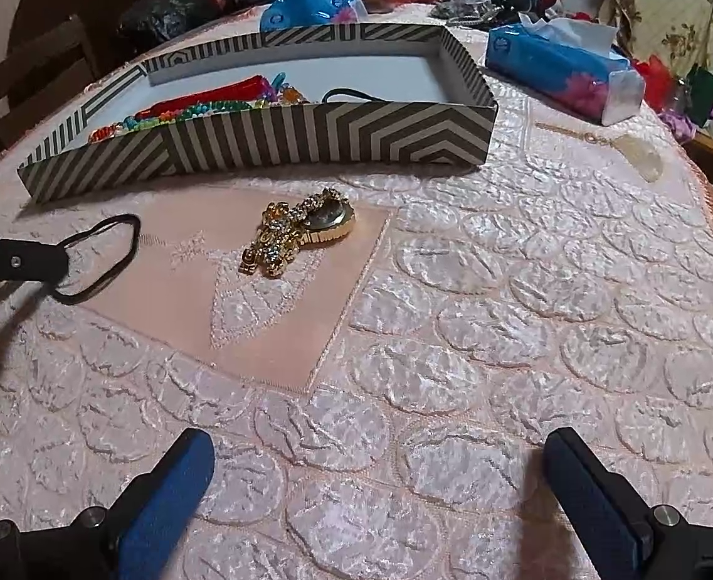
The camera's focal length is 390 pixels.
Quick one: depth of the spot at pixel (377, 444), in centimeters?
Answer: 10.8 centimeters
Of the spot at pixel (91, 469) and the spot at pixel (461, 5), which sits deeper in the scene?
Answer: The spot at pixel (461, 5)
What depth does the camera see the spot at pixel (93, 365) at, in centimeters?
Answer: 13.0 centimeters
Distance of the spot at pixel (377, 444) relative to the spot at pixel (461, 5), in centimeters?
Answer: 69.2 centimeters
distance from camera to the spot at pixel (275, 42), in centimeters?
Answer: 33.7 centimeters
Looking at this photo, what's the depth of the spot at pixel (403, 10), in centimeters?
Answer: 58.2 centimeters
